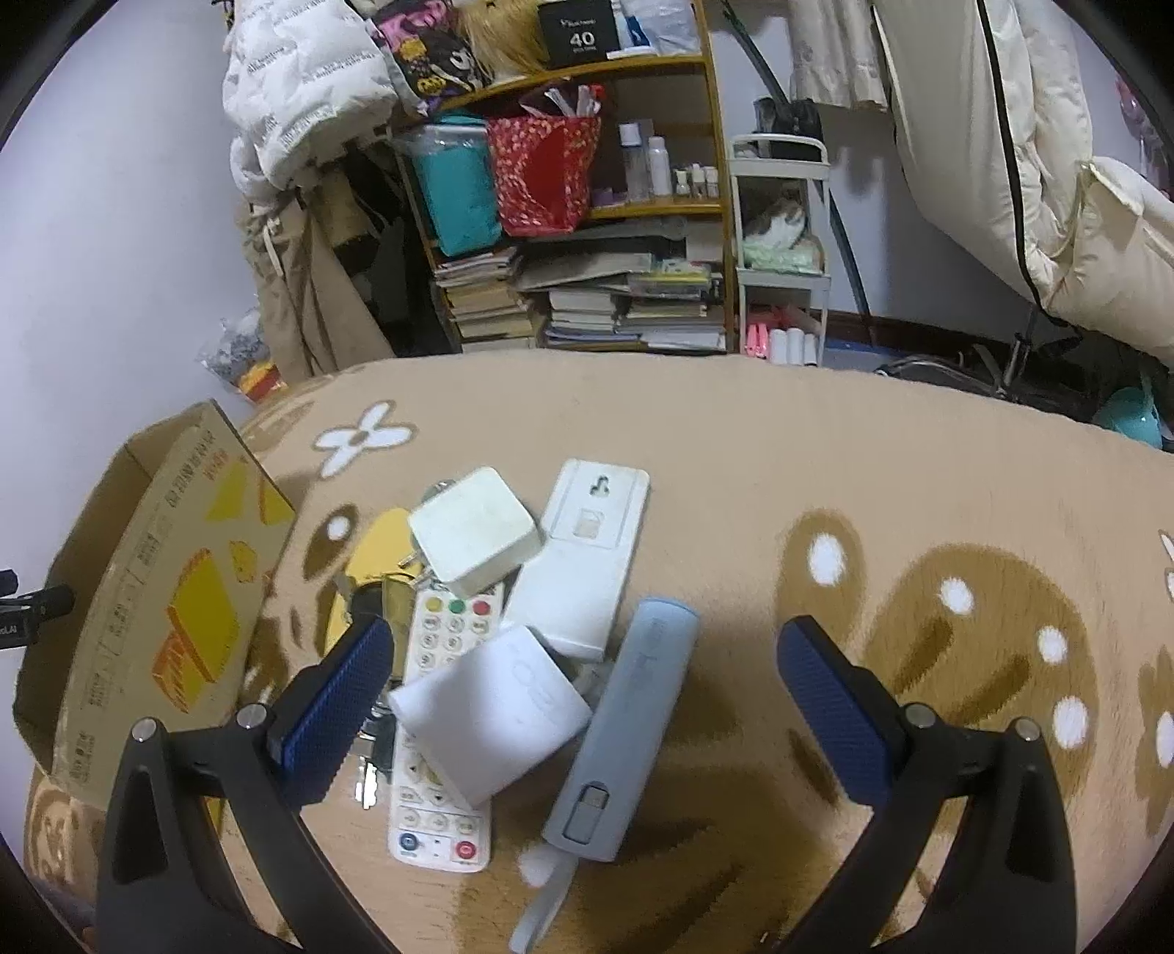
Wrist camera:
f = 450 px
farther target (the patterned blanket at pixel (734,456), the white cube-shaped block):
patterned blanket
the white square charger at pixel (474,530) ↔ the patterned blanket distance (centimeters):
15.6
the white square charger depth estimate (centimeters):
19.7
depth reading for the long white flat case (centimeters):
21.0
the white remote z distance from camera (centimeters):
13.4
